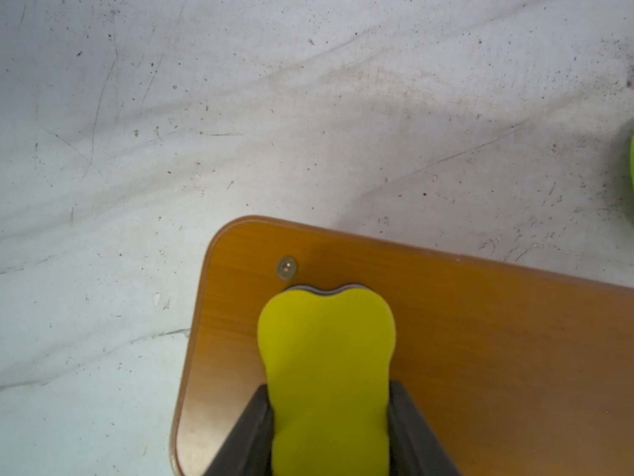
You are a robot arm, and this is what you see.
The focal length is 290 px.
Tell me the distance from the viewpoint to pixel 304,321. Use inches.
3.2 in
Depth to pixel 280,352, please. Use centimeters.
8.1 cm
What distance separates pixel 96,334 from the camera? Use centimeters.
26.1 cm
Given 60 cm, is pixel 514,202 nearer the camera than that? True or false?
True
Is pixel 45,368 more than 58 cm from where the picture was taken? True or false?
False
